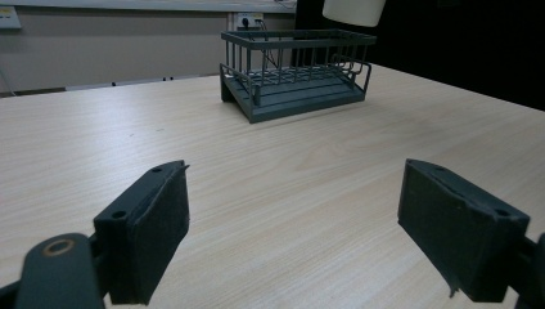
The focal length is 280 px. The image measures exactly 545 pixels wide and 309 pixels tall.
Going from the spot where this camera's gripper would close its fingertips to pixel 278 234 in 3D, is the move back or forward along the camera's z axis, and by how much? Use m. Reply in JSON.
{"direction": "forward", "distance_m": 0.094}

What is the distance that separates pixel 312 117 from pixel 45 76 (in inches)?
59.60

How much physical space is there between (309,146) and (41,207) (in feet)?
0.84

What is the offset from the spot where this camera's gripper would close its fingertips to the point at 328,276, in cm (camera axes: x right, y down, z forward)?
(2.6, 7.2, 6.7)

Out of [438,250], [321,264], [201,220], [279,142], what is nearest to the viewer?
[438,250]

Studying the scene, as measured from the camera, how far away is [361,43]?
1.399ft

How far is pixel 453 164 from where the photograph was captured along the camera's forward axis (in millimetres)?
320

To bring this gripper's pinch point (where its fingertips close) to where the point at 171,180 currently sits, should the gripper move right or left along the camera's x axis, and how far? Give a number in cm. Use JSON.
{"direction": "left", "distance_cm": 4.1}

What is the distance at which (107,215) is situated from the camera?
6.4 centimetres

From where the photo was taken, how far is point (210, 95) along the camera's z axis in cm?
45.9

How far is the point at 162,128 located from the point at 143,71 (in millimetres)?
1388

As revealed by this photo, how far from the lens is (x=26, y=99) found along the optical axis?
39.6 cm

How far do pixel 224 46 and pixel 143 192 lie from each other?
5.787 ft

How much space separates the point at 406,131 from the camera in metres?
0.39

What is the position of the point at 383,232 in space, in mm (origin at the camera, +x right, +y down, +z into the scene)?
(88, 61, 216)

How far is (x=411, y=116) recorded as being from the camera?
445 millimetres

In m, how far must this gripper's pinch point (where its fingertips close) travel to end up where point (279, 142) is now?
0.22

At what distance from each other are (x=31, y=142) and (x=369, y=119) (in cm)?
42.7

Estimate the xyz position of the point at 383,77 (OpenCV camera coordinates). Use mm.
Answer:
(266, -179, 655)

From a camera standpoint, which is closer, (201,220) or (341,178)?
(201,220)

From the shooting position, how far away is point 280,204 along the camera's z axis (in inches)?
9.31

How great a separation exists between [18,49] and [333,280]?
66.03 inches

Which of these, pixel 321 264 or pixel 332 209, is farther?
pixel 332 209

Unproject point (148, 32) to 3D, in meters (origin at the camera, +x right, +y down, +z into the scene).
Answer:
(-0.647, -0.637, 1.457)

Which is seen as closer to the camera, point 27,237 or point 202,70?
point 27,237

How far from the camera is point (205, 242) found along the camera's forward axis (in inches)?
7.68

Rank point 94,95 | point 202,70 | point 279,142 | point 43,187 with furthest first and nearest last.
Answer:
1. point 202,70
2. point 94,95
3. point 279,142
4. point 43,187
